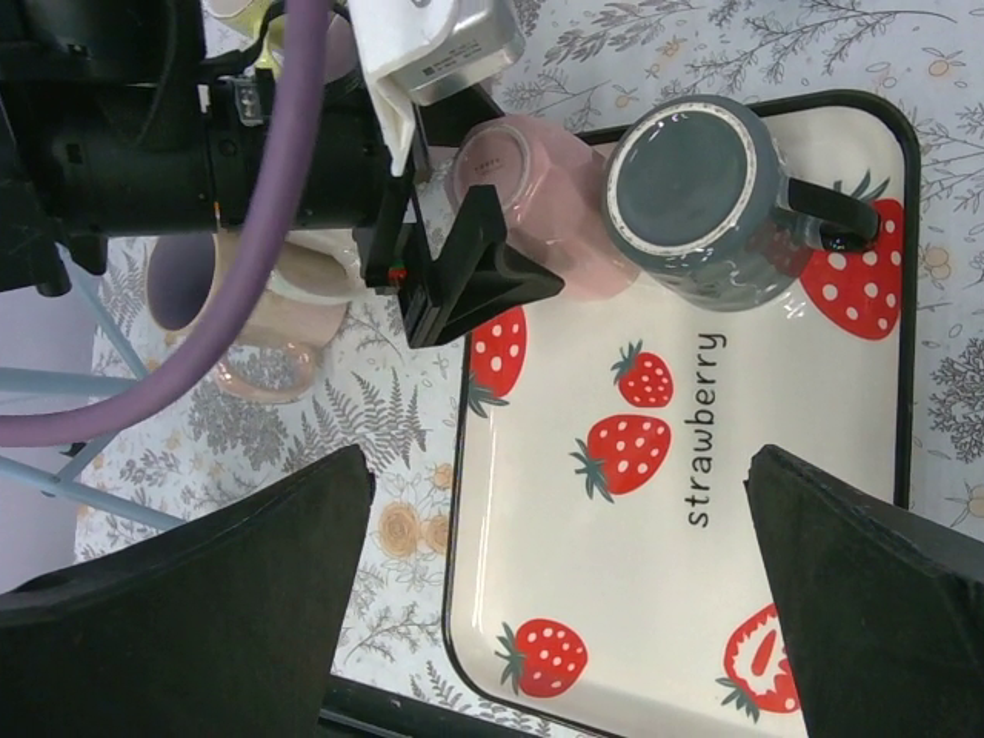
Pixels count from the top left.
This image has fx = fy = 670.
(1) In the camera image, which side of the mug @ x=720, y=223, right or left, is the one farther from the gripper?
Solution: right
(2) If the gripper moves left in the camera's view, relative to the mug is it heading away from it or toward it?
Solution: away from it
